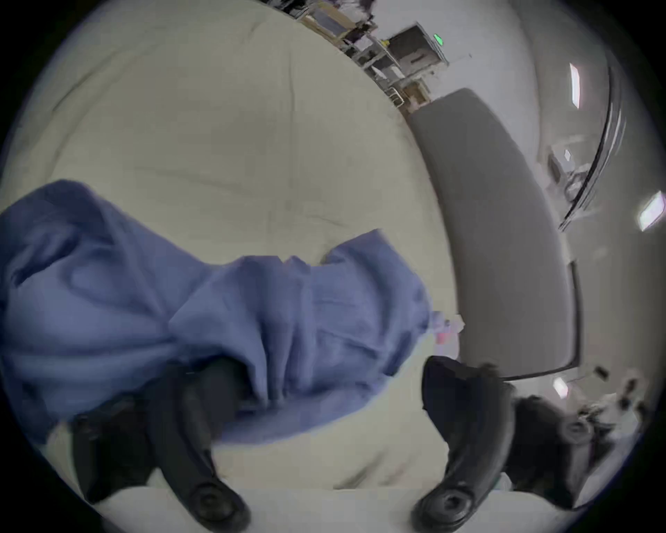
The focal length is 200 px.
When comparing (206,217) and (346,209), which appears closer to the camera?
(206,217)

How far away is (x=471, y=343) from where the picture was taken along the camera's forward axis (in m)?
0.595

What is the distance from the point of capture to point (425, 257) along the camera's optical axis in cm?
47.3

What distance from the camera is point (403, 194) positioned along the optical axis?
455 millimetres

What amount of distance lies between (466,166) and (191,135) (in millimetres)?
997

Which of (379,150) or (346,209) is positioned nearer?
(346,209)

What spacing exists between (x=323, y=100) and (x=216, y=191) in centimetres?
29.2

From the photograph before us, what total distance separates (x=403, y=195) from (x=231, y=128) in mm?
421

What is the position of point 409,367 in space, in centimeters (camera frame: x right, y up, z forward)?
(13.7, -18.0, 30.6)

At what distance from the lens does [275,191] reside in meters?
0.169

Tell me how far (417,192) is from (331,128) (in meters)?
0.421

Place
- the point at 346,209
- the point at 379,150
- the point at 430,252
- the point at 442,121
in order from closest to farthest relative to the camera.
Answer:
1. the point at 346,209
2. the point at 379,150
3. the point at 430,252
4. the point at 442,121

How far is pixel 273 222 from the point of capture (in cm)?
16.2

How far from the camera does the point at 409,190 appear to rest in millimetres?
510

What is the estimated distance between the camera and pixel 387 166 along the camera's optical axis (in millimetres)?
418

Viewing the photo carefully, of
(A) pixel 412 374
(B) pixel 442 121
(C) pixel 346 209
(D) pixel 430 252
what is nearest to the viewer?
(C) pixel 346 209

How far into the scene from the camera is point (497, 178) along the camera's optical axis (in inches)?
23.11

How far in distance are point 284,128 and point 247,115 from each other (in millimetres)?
50

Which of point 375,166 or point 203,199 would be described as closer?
point 203,199

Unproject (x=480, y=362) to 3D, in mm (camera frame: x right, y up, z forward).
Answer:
(556, -359, 548)

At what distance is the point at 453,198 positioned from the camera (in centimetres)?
73.5

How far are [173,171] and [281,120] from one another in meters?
0.150

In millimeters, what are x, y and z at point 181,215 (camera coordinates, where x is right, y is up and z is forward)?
(-102, 35, 104)
